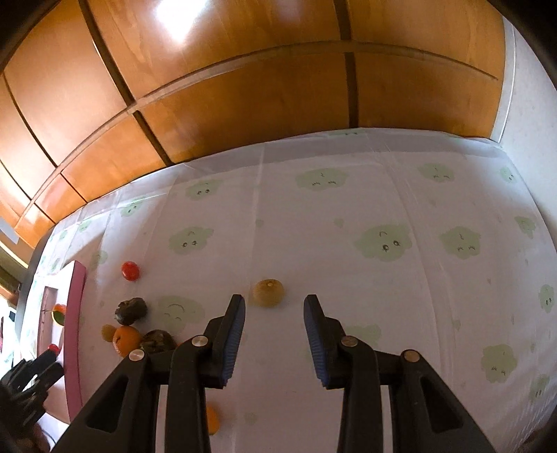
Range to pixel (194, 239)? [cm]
roughly 26.1 cm

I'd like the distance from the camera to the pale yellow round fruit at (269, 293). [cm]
roughly 18.3 cm

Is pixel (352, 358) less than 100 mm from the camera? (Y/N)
Y

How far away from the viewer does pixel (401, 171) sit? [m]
roughly 0.248 m

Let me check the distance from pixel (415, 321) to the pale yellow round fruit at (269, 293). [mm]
roughly 138 mm

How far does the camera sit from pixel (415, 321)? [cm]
roughly 15.4 cm

